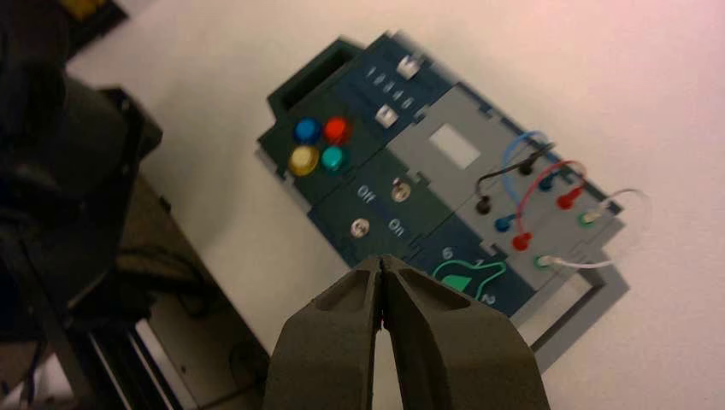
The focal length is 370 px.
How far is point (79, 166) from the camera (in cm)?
36.6
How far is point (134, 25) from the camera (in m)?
0.62
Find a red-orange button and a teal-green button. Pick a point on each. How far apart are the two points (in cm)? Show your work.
Red-orange button: pixel (336, 130), depth ≈ 38.6 cm
Teal-green button: pixel (333, 155), depth ≈ 37.7 cm
Difference across the image ≈ 2.9 cm
Depth difference = 38.6 − 37.7 = 0.9 cm
Straight-line distance = √(difference across the image² + depth difference²) = √(2.9² + 0.9²) = 3.0 cm
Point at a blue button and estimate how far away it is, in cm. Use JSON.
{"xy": [308, 127], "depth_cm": 39.4}
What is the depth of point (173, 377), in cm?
48.4
